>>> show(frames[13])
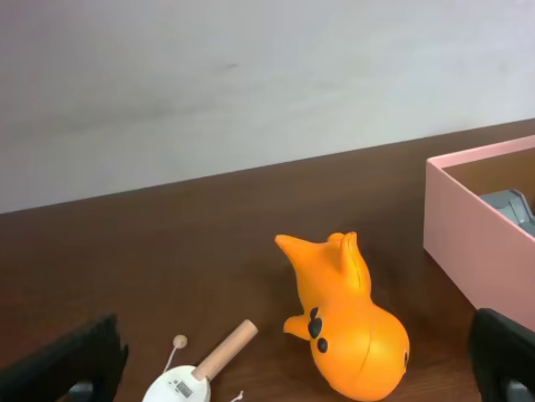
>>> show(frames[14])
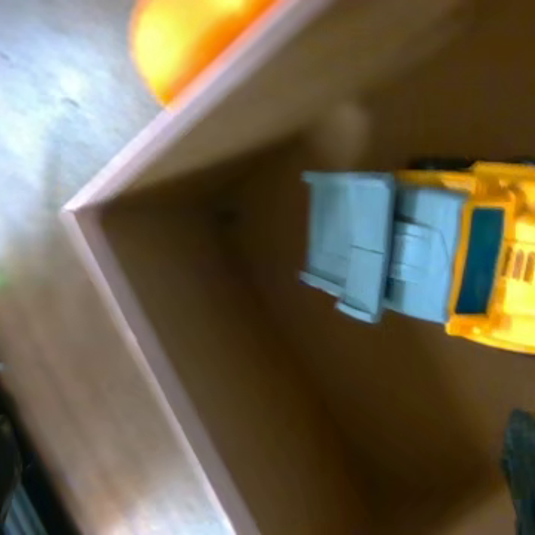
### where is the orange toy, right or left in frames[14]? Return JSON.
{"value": "left"}

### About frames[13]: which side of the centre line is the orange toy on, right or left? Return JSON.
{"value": "right"}

